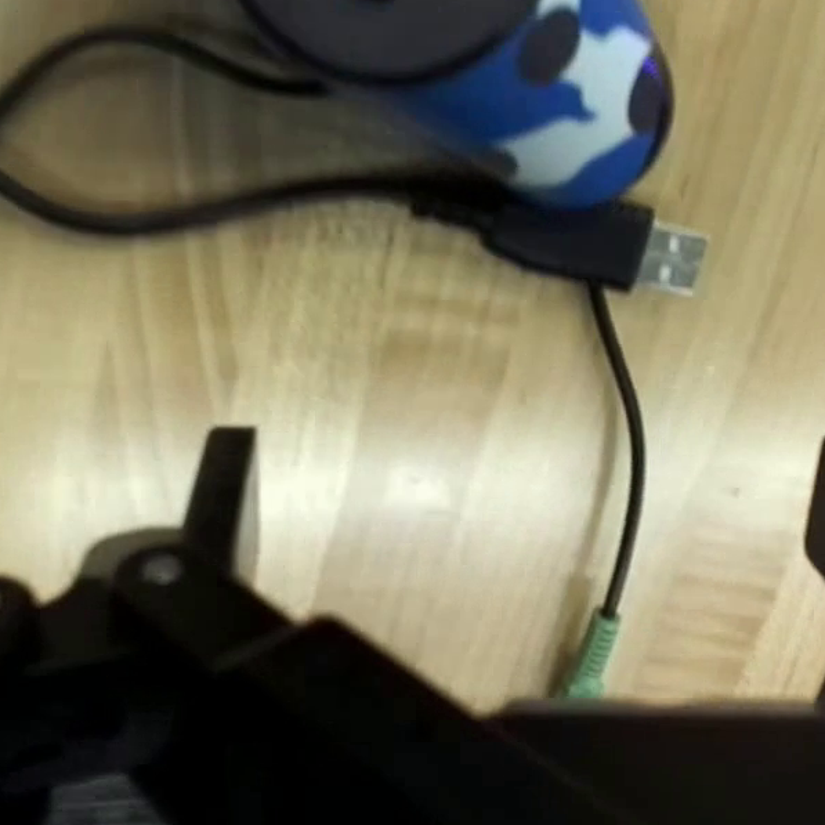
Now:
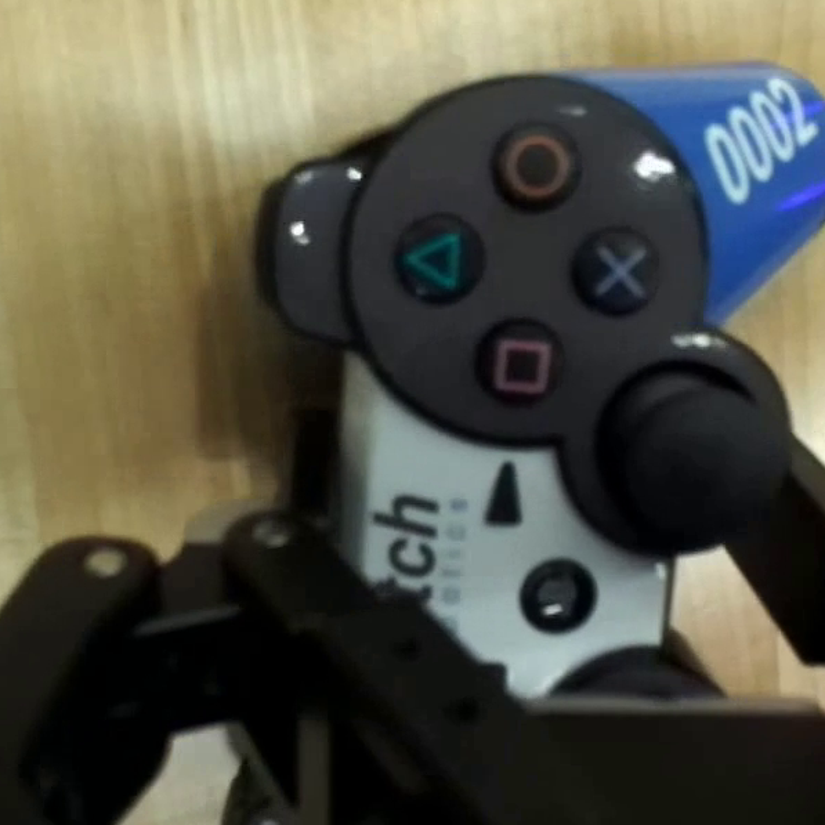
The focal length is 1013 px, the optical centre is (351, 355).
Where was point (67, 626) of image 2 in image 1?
on the gripper
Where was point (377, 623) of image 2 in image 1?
on the gripper
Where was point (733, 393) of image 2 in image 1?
moved
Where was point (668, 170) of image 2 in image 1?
out of view
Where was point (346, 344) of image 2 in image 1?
moved
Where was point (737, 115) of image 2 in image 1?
out of view
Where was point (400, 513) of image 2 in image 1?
out of view
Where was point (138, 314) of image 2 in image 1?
out of view
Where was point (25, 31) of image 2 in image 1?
out of view
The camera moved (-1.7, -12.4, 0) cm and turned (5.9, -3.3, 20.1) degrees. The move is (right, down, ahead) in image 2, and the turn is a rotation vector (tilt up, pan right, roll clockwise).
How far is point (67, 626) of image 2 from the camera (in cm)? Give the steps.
In image 1: it moves with the camera, so can't triangulate
Depth by eye ≈ 10.1 cm
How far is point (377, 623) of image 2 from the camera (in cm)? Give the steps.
In image 1: it moves with the camera, so can't triangulate
Depth by eye ≈ 9.6 cm
